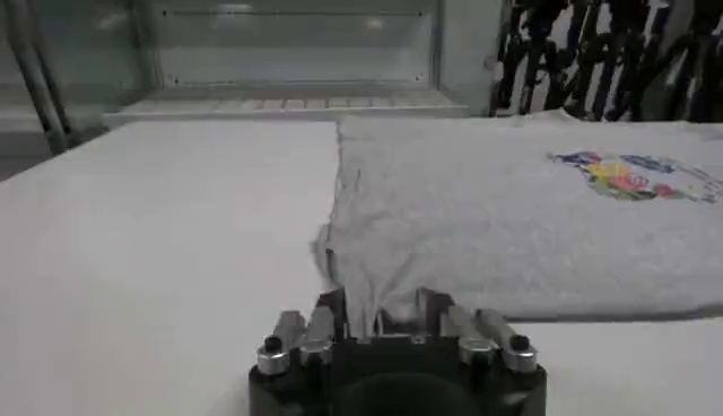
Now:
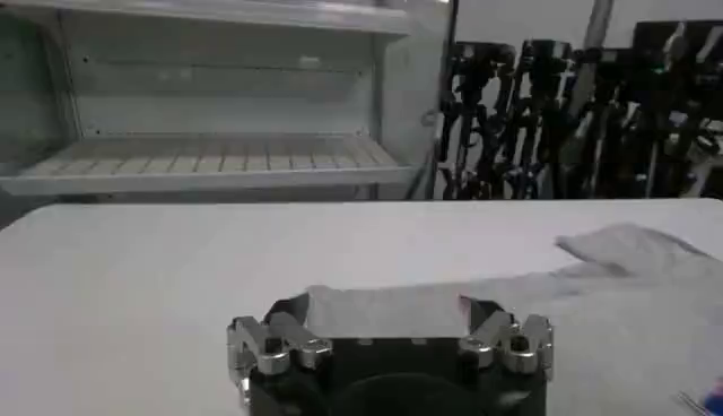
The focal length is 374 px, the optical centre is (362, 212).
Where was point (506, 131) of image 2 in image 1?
[578, 74]
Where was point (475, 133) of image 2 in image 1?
[541, 71]
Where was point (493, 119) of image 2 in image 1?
[563, 52]
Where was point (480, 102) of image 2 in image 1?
[549, 37]
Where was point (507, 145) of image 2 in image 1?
[579, 86]
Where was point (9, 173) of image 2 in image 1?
[109, 111]
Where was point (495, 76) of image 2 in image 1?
[568, 5]
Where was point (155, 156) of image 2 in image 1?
[226, 98]
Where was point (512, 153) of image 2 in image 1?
[584, 97]
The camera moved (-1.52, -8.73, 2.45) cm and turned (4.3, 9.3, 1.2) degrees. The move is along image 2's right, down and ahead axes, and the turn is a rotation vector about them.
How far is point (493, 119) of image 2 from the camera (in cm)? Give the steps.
In image 1: (563, 52)
Lens distortion: small
Without the rotation = (563, 52) rotated by (-4.3, -9.3, -1.2) degrees = (483, 91)
Parallax in y = 91 - 119 = -28 px
Pixels from centre = 91 - 212 = -121 px
Depth = (focal length · move down - pixels from centre · move ahead) / parallax = (374 · (-8.73) - (-121) · 2.45) / (-28) = (-3265.02 - (-296.45)) / (-28) = -2968.57 / (-28) = 106.0 cm
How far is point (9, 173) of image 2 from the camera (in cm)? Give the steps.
In image 1: (109, 111)
Lens distortion: small
Without the rotation = (109, 111) rotated by (-4.3, -9.3, -1.2) degrees = (13, 135)
Parallax in y = 135 - 173 = -38 px
Pixels from centre = 135 - 212 = -77 px
Depth = (focal length · move down - pixels from centre · move ahead) / parallax = (374 · (-8.73) - (-77) · 2.45) / (-38) = (-3265.02 - (-188.65)) / (-38) = -3076.37 / (-38) = 81.0 cm
